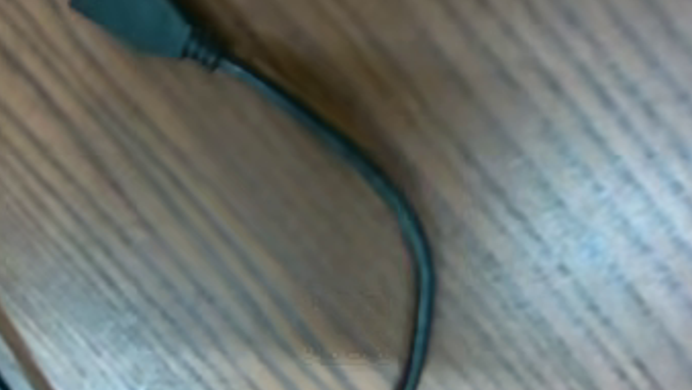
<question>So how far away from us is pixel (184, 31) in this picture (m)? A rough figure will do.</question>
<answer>About 0.14 metres</answer>
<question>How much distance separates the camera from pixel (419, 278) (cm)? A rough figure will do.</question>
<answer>About 16 centimetres</answer>
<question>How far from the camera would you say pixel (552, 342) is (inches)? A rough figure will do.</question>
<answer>About 6 inches</answer>
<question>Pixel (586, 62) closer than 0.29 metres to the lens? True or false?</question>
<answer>True</answer>
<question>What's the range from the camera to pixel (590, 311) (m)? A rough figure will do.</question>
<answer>About 0.16 metres</answer>
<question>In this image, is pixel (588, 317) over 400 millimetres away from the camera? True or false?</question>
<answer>False</answer>
